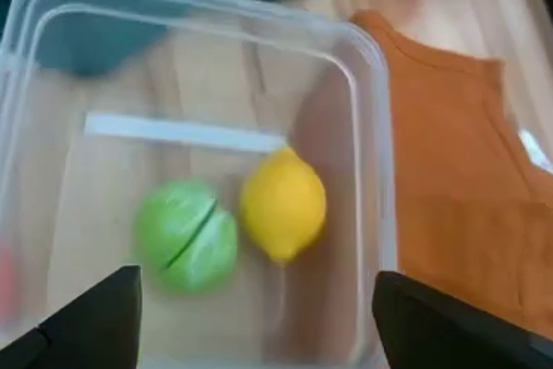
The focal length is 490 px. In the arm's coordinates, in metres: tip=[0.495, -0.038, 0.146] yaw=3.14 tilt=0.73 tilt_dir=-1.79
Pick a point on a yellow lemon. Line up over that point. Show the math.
Yellow lemon: pixel (283, 205)
Where the gripper would land: (179, 342)
Offset right in the image ≈ 0.043 m
Offset up in the image ≈ 0.060 m
Image right, in the arm's axes = (cos(yaw), sin(yaw)) = (cos(3.14), sin(3.14)) = (-1.000, 0.002)
Image up, in the arm's axes = (-sin(yaw), cos(yaw)) = (-0.002, -1.000)
Move = offset right × image right + offset up × image up = 0.043 × (-1.000, 0.002) + 0.060 × (-0.002, -1.000) = (-0.043, -0.060) m
New position = tip + move = (0.495, -0.038) + (-0.043, -0.060) = (0.452, -0.098) m
Distance to move = √((-0.043)² + (-0.060)²) = 0.074 m
Lined up before the move (within 0.02 m)? 0.074 ≥ 0.02, so no
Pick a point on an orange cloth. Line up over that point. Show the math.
Orange cloth: pixel (466, 279)
Where the gripper would land: (179, 342)
Offset right in the image ≈ 0.156 m
Offset up in the image ≈ 0.035 m
Image right, in the arm's axes = (cos(yaw), sin(yaw)) = (cos(3.14), sin(3.14)) = (-1.000, 0.002)
Image up, in the arm's axes = (-sin(yaw), cos(yaw)) = (-0.002, -1.000)
Move = offset right × image right + offset up × image up = 0.156 × (-1.000, 0.002) + 0.035 × (-0.002, -1.000) = (-0.156, -0.035) m
New position = tip + move = (0.495, -0.038) + (-0.156, -0.035) = (0.339, -0.073) m
Distance to move = √((-0.156)² + (-0.035)²) = 0.160 m
Lined up before the move (within 0.02 m)? 0.160 ≥ 0.02, so no
